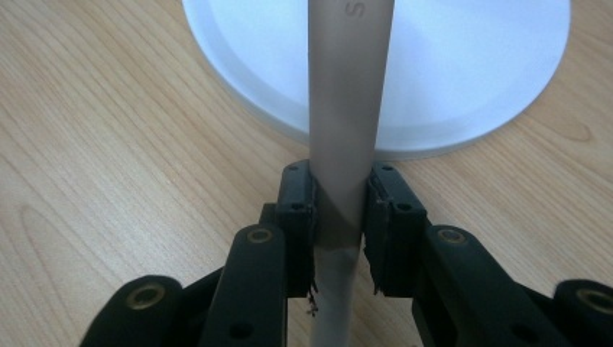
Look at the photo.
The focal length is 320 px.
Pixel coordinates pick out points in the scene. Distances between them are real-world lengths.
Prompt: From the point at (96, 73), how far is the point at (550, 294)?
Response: Approx. 23.8cm

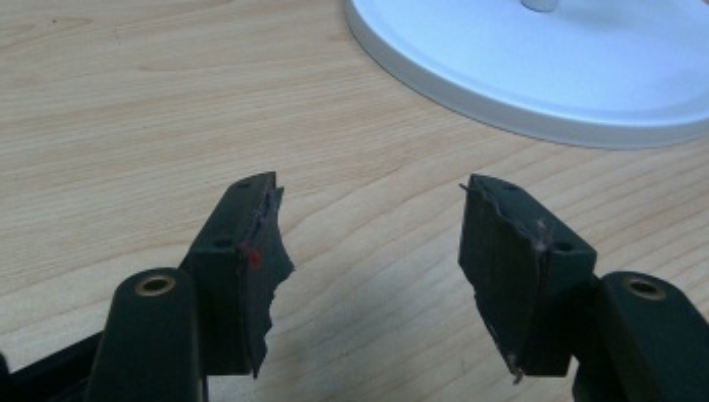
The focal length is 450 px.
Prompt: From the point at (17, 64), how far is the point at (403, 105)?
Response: Approx. 17.0cm

